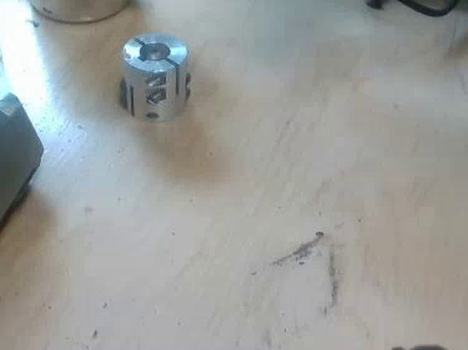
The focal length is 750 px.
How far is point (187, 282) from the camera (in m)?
0.395
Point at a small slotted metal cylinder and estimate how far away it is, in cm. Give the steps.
Pixel: (155, 86)
Opposite edges: (154, 120), (157, 34)
Span in pixels = √((157 - 154)² + (120 - 34)²) = 86 px
Physical span ≈ 5.3 cm
Distance from the camera = focal length · physical span / span in pixels = 750 · 5.3 / 86 = 46.2 cm
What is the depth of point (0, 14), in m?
0.559
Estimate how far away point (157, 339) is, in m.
0.372
